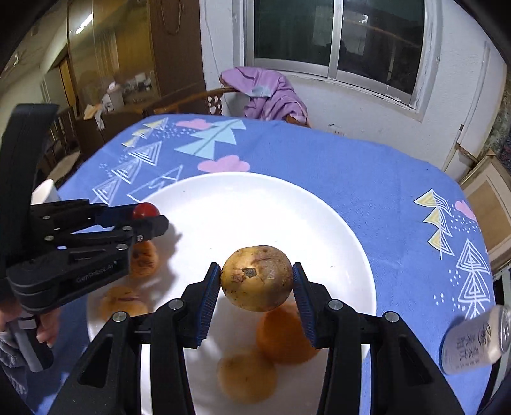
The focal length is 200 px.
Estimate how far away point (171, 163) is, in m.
0.294
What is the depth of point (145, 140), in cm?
35.4
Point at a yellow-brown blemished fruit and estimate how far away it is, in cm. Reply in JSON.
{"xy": [257, 278], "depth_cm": 10.7}
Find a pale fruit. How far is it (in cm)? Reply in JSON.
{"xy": [246, 373], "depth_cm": 9.5}
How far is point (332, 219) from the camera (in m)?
0.180
